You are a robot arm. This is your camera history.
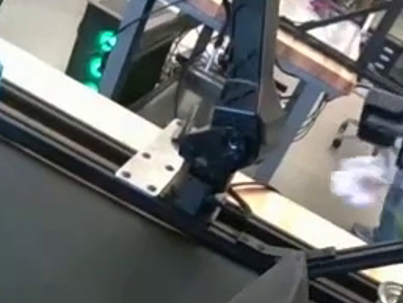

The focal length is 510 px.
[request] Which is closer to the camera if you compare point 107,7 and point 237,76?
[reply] Going with point 237,76.
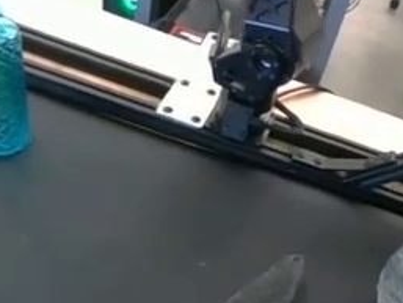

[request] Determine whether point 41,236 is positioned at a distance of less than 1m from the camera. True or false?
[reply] true
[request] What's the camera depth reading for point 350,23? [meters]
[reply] Depth: 2.71m.
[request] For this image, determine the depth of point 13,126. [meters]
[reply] 0.49m or so.
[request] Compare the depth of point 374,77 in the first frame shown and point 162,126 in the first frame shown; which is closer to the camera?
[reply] That's point 374,77 in the first frame shown.
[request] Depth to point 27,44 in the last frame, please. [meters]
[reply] The depth is 0.62m.
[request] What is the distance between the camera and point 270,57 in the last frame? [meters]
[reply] Depth: 0.46m.
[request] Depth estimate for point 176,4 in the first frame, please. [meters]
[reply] Somewhere near 1.55m.
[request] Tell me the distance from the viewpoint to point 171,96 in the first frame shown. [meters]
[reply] It's about 2.38m away.
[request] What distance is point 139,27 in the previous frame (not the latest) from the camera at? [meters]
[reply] I'd estimate 1.64m.
